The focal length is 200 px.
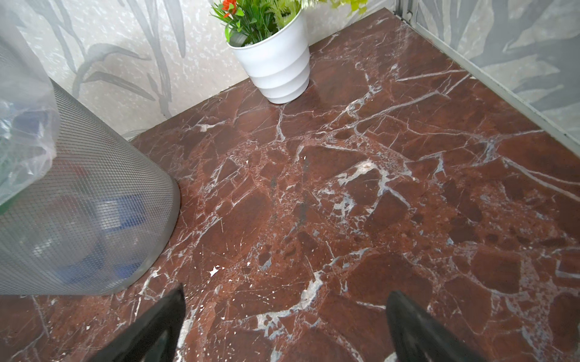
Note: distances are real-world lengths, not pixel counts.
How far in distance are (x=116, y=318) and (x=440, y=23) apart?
70.2cm

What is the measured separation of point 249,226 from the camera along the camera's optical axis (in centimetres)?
28.4

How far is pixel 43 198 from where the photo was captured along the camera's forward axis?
0.20 meters

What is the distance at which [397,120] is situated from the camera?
0.916 ft

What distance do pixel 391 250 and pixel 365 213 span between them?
45 millimetres

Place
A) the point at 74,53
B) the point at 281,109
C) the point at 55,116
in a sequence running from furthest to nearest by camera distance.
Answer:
the point at 74,53 > the point at 281,109 > the point at 55,116

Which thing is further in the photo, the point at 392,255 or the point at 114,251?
the point at 114,251

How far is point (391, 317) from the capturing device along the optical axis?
8.9 centimetres

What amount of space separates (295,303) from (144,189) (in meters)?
0.26

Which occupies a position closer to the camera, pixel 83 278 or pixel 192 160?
pixel 83 278

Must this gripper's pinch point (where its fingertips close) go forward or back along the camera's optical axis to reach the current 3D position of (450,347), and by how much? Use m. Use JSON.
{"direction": "back", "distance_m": 0.035}

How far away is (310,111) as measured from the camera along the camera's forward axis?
0.35 meters

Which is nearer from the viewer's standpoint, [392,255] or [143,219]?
[392,255]

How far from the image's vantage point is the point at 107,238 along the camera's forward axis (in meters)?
0.26

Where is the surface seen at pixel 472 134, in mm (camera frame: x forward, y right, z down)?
(236, 221, -52)

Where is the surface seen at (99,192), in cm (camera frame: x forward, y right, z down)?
(25.1, -22.6, 1.1)

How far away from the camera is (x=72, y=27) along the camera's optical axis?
0.39 meters

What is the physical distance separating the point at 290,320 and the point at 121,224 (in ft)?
0.80

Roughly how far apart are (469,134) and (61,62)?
2.391 ft

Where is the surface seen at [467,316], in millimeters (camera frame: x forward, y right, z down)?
(168, 153, 103)

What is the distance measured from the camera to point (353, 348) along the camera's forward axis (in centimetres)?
18.3

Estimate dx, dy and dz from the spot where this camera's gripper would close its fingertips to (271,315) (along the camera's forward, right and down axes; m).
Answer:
(0.126, -0.011, 0.084)

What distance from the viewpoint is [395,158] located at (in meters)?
0.26

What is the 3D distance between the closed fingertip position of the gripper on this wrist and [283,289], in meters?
0.15

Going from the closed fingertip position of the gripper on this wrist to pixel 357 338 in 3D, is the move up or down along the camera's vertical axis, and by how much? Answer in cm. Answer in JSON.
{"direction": "down", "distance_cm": 8.3}

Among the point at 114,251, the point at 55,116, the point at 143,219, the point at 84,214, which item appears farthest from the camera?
the point at 143,219

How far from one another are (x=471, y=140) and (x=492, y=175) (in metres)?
0.04
